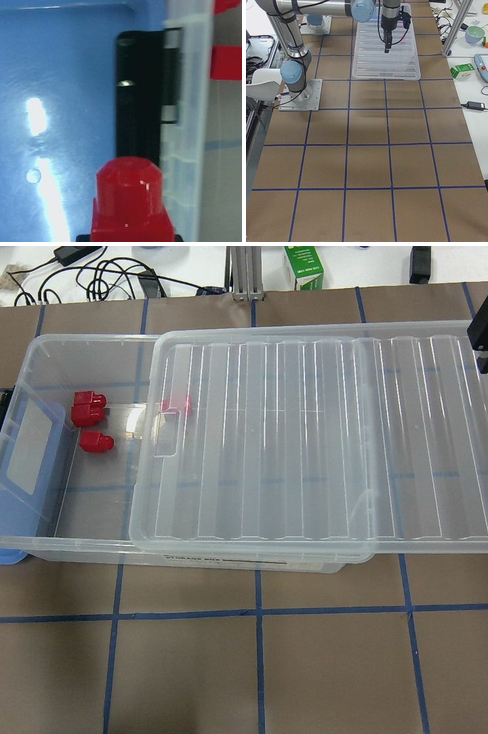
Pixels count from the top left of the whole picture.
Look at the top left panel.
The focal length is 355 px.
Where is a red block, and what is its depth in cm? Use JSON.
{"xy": [129, 234], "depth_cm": 12.8}
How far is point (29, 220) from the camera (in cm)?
39.8
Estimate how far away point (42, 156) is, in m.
0.380
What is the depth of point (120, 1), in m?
0.338
